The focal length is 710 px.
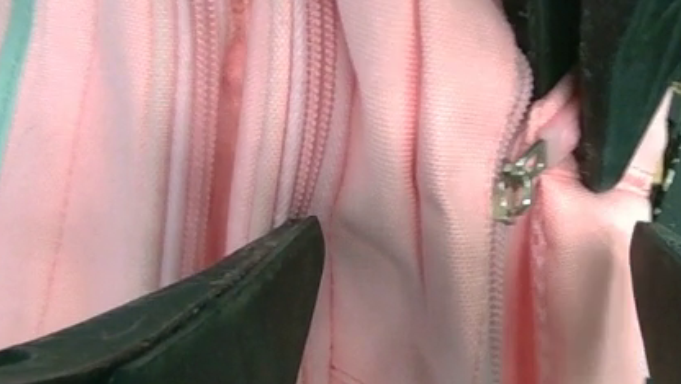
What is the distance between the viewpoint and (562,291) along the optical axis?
0.468 ft

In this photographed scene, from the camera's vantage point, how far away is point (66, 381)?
0.07 meters

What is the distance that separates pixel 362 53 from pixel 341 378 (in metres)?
0.07

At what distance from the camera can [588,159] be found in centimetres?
14.4

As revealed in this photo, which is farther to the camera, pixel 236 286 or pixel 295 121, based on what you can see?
pixel 295 121

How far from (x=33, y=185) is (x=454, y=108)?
10.1 cm

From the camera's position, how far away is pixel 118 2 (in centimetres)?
15.4

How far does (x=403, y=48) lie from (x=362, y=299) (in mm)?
55

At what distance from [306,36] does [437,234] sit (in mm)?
48

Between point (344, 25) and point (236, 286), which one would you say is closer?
point (236, 286)

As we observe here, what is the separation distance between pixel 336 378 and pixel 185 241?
4.5 centimetres

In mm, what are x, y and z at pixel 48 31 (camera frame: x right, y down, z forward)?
(-64, -36, 170)

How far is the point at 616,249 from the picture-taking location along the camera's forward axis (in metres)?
0.14

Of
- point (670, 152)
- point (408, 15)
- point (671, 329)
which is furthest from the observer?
point (670, 152)

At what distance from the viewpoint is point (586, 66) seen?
12.7cm

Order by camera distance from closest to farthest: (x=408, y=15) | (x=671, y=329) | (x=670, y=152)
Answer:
(x=671, y=329)
(x=408, y=15)
(x=670, y=152)

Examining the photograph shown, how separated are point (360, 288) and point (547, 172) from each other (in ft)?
0.15

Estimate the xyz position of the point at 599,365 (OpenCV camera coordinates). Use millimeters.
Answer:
(55, 37, 146)

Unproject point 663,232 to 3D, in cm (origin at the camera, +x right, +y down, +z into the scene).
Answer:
(5.9, 0.8, 12.2)

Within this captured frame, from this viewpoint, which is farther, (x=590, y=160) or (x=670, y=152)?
(x=670, y=152)

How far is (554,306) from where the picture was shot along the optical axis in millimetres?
143

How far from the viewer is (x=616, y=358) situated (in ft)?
0.48

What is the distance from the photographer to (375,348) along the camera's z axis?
15.6 centimetres
